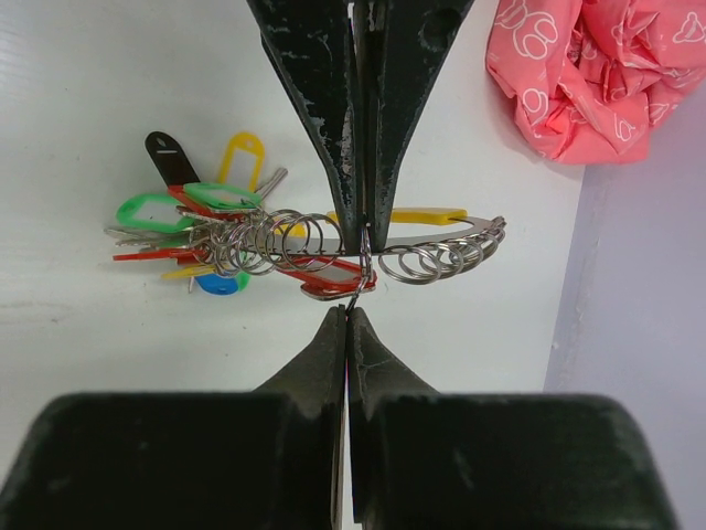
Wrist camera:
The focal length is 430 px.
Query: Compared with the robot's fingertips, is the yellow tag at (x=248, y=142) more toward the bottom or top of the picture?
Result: top
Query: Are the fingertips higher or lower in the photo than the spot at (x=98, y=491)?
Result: higher
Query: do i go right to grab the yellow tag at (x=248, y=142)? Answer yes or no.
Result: no
